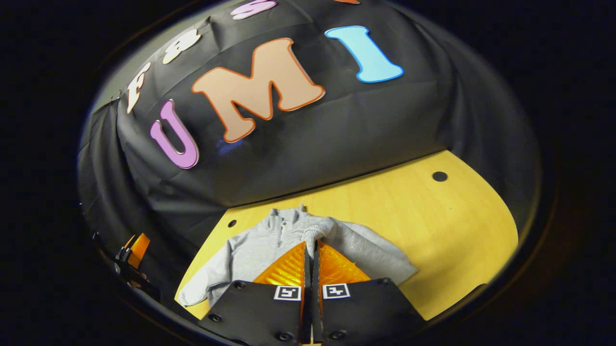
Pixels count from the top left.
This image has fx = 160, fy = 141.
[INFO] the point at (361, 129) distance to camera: 44.0 centimetres
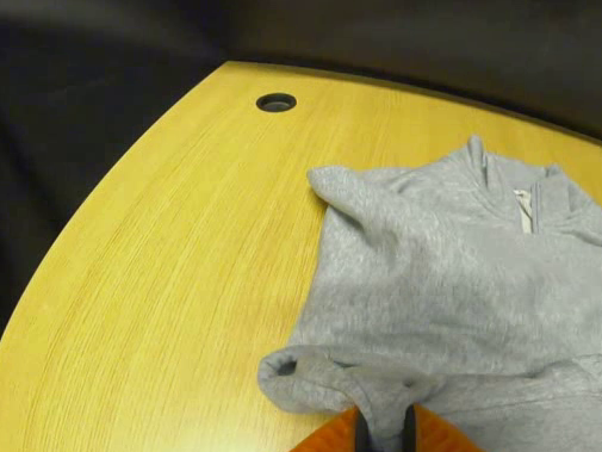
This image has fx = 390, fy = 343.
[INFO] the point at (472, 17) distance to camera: 35.3 centimetres
